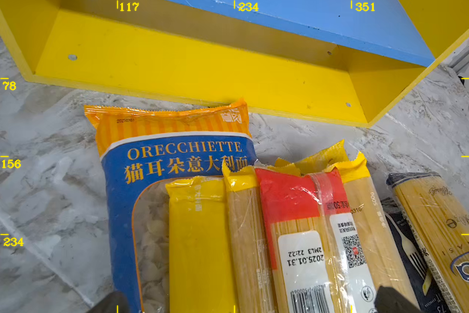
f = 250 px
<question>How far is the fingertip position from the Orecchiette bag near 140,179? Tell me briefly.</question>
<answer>16.9 cm from the fingertips.</answer>
